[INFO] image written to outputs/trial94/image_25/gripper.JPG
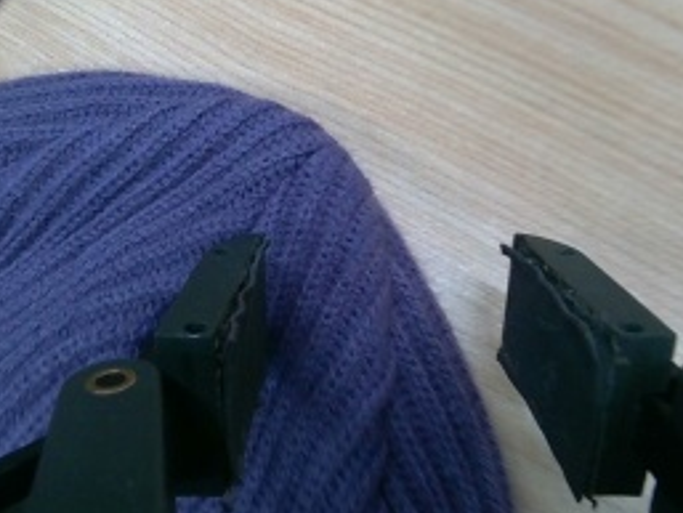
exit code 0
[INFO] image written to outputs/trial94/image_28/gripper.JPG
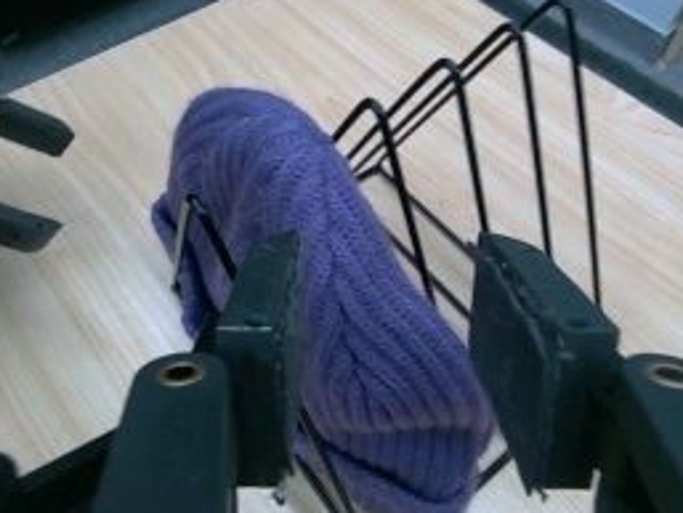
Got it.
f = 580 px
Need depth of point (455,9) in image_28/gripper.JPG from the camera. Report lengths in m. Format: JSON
{"result_m": 0.498}
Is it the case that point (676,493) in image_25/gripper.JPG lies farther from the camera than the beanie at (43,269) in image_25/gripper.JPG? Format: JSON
{"result": false}
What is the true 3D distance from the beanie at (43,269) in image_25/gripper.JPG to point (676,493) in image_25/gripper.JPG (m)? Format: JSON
{"result_m": 0.113}
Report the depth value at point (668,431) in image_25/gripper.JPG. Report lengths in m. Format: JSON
{"result_m": 0.067}
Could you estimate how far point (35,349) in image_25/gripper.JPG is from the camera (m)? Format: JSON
{"result_m": 0.105}
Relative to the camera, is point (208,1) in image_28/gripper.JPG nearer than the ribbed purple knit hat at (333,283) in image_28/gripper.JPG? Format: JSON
{"result": false}
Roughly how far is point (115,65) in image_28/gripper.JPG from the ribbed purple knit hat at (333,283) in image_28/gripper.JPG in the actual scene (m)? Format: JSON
{"result_m": 0.382}
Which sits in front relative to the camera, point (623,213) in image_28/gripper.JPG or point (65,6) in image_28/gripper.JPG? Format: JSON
{"result": "point (623,213) in image_28/gripper.JPG"}
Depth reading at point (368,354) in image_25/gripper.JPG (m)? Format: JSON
{"result_m": 0.095}
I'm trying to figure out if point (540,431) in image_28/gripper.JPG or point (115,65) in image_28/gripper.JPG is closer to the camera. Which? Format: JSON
{"result": "point (540,431) in image_28/gripper.JPG"}
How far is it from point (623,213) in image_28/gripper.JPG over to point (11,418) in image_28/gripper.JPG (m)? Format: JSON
{"result_m": 0.382}
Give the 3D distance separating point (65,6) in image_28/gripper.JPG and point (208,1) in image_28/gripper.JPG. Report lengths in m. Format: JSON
{"result_m": 0.364}
